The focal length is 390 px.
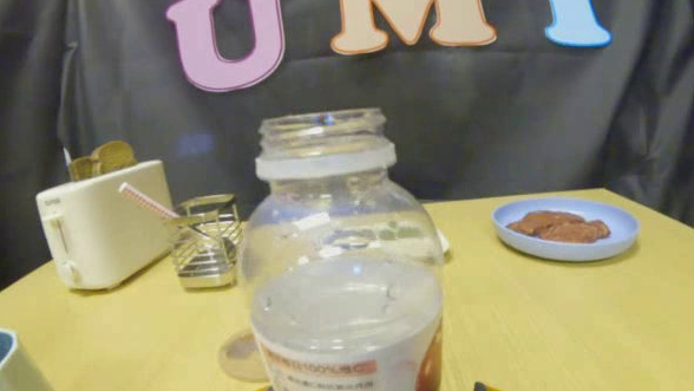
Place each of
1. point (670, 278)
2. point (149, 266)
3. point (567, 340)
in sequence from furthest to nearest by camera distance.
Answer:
1. point (149, 266)
2. point (670, 278)
3. point (567, 340)

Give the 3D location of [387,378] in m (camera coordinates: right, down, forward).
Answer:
(0.010, 0.057, 0.095)

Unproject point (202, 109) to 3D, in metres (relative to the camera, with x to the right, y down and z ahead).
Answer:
(-0.330, -0.232, 0.827)

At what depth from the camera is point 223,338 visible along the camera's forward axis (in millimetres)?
302

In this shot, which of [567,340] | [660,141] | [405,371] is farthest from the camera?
[660,141]

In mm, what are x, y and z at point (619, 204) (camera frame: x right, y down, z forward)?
(432, 3, 511)

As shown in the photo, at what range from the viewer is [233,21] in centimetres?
77.6

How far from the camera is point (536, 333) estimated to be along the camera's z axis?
0.248 m

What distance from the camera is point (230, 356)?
10.74 inches

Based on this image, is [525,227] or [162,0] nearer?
[525,227]

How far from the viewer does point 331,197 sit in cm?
10.4

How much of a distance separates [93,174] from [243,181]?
1.257ft

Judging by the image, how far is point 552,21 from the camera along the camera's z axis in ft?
2.157

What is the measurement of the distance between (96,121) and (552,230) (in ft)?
3.511

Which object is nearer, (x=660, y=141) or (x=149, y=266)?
(x=149, y=266)

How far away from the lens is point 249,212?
2.833 ft

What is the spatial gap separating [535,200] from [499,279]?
210 mm

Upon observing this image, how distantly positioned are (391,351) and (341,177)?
0.179ft

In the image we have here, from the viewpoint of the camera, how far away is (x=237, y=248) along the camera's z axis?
45.0 centimetres

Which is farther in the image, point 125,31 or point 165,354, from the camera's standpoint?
point 125,31

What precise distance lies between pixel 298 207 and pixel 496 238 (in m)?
0.394

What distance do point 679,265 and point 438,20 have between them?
662 mm

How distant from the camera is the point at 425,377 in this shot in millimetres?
102
